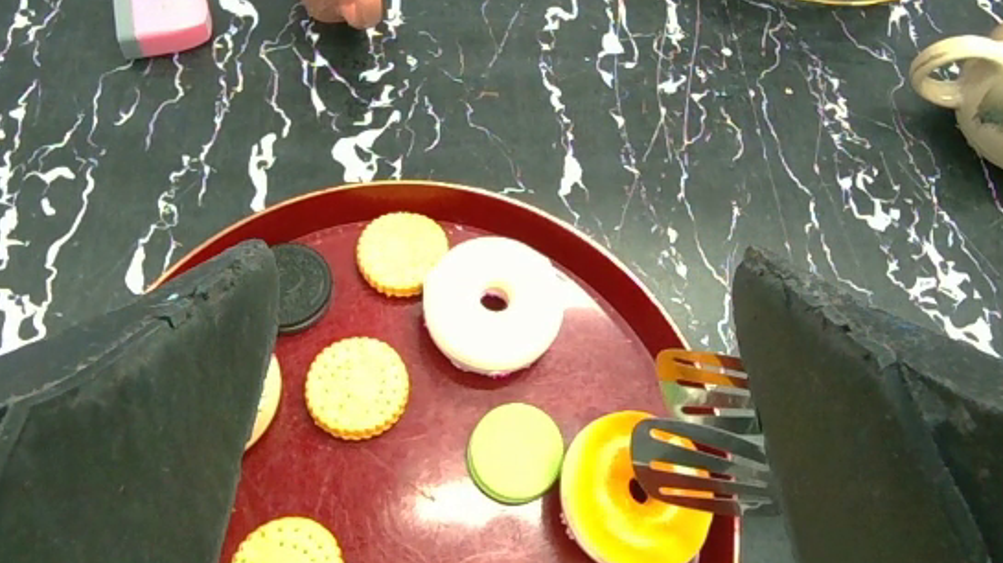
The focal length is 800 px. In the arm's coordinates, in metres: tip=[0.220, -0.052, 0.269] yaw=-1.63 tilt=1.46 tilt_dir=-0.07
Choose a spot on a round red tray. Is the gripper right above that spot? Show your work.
Round red tray: at (385, 490)
Spot straight below the gripper: (434, 512)
Offset right in the image ≈ -0.023 m
Offset up in the image ≈ 0.010 m
Image right, in the arm's axes = (cos(yaw), sin(yaw)) = (cos(-1.63), sin(-1.63)) = (-0.059, -0.998)
Image up, in the arm's axes = (-sin(yaw), cos(yaw)) = (0.998, -0.059)
Move = offset right × image right + offset up × image up = -0.023 × (-0.059, -0.998) + 0.010 × (0.998, -0.059) = (0.011, 0.022) m
New position = tip + move = (0.220, -0.052) + (0.011, 0.022) = (0.231, -0.030) m
Distance to move = √(0.011² + 0.022²) = 0.025 m
Lined up (within 0.02 m)? 0.025 ≥ 0.02, so no
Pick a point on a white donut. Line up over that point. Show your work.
White donut: at (494, 271)
Spot straight below the gripper: (434, 512)
Offset right in the image ≈ 0.022 m
Offset up in the image ≈ 0.109 m
Image right, in the arm's axes = (cos(yaw), sin(yaw)) = (cos(-1.63), sin(-1.63)) = (-0.059, -0.998)
Image up, in the arm's axes = (-sin(yaw), cos(yaw)) = (0.998, -0.059)
Move = offset right × image right + offset up × image up = 0.022 × (-0.059, -0.998) + 0.109 × (0.998, -0.059) = (0.107, -0.028) m
New position = tip + move = (0.220, -0.052) + (0.107, -0.028) = (0.327, -0.080) m
Distance to move = √(0.107² + (-0.028)²) = 0.111 m
Lined up before the move (within 0.02 m)? 0.111 ≥ 0.02, so no
